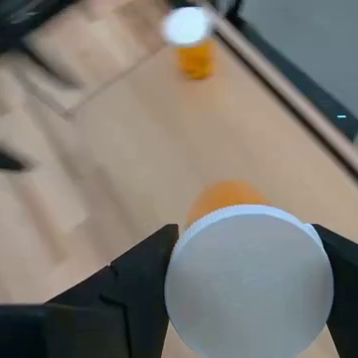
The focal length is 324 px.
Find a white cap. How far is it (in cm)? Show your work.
Pixel: (248, 283)
Edge pixels: (167, 269), (331, 269)
Size in pixels = 331 − 167 = 164 px
True size ≈ 4.3 cm
Distance = focal length × true size ÷ size in pixels = 324 × 4.3 ÷ 164 = 8.5 cm
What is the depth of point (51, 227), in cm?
39.4
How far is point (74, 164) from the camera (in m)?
0.415
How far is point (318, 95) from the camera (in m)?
0.774
